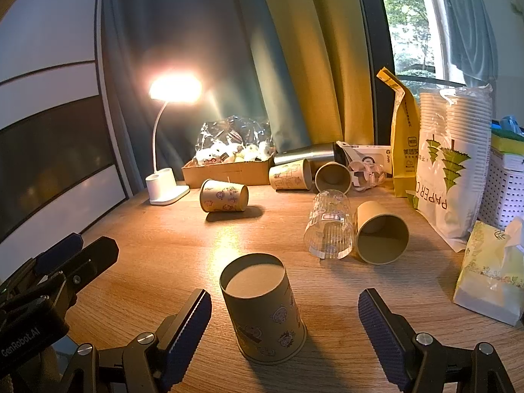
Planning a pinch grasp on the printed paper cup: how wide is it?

It's about 54 millimetres across.

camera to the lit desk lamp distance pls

I'd say 578 millimetres.

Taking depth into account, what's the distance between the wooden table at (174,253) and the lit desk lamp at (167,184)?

Roughly 300 millimetres in a straight line.

